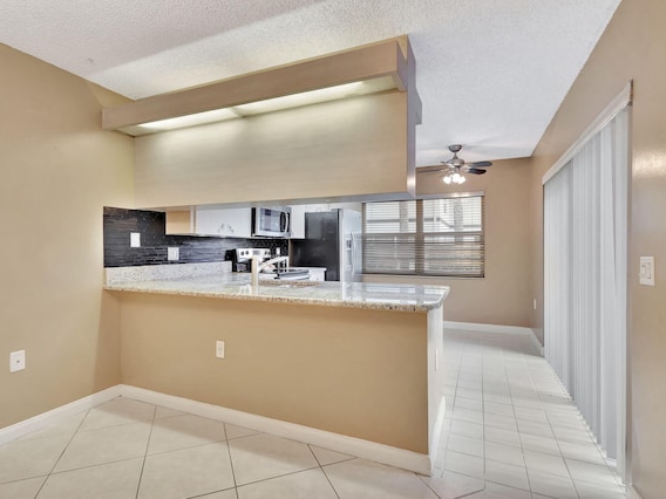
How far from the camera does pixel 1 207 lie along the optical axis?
85.1 inches

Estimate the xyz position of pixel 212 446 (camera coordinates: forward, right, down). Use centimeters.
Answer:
(215, -73, 119)

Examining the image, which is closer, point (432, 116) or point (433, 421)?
point (433, 421)

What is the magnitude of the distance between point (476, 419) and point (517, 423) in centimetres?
27

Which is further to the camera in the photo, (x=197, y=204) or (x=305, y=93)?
(x=197, y=204)

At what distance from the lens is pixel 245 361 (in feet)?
7.96

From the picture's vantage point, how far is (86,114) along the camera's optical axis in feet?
8.66

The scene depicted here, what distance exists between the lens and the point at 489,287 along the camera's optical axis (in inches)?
206

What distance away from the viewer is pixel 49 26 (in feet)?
6.60

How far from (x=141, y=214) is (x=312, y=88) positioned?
1941mm

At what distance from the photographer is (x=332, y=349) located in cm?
217

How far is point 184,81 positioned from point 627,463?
3524 mm

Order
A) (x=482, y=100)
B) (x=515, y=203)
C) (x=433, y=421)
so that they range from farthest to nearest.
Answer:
(x=515, y=203), (x=482, y=100), (x=433, y=421)

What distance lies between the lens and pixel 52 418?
2411 millimetres

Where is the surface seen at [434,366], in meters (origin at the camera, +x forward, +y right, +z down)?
(2.26, 0.63, 0.73)

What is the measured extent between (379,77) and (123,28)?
4.87ft

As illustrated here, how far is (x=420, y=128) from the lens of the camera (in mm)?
3722

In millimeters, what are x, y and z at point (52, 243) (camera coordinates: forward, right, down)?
(2428, -1936, -45)

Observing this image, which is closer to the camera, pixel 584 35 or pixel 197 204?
pixel 584 35

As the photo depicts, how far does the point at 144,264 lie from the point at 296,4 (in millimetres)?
2355

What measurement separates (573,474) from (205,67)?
10.9ft

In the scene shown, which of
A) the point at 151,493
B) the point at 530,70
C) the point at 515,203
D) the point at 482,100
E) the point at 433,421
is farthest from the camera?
the point at 515,203

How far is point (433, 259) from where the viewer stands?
222 inches
